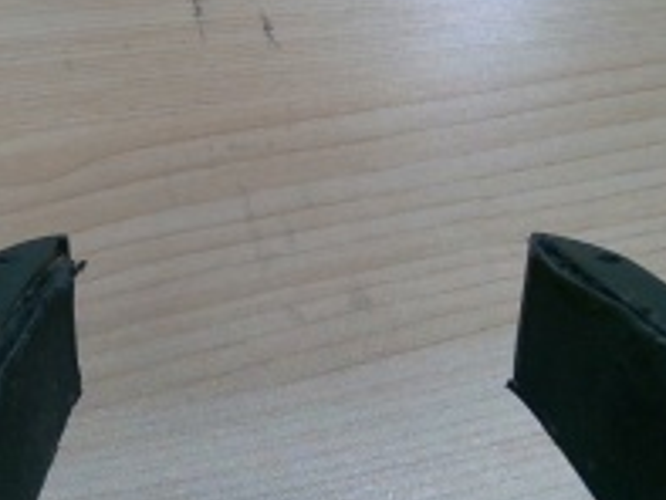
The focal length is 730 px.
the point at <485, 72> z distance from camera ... 231 millimetres
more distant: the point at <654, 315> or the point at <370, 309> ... the point at <370, 309>
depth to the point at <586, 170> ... 214 millimetres
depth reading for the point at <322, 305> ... 177 millimetres
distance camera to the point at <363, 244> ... 189 millimetres
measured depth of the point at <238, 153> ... 200 millimetres
